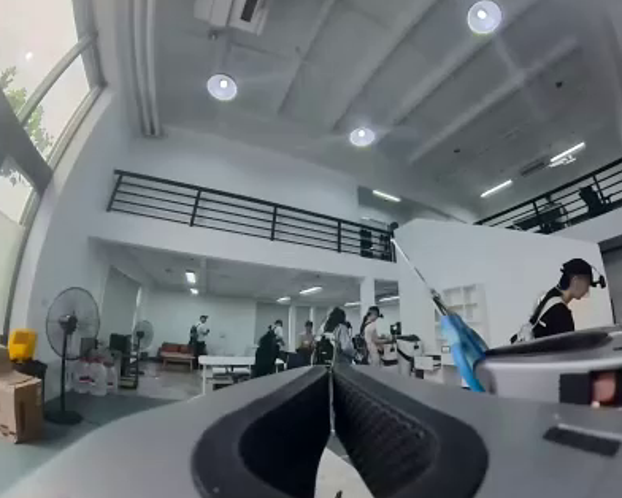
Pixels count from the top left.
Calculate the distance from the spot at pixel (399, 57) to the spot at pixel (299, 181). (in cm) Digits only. 335.5
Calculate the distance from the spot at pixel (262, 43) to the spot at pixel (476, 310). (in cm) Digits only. 614.8
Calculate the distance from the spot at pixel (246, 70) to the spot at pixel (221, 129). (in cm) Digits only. 136.7
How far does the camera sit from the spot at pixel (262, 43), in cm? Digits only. 360.3
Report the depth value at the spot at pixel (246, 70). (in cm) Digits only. 412.2
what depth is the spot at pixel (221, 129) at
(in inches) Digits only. 188.8
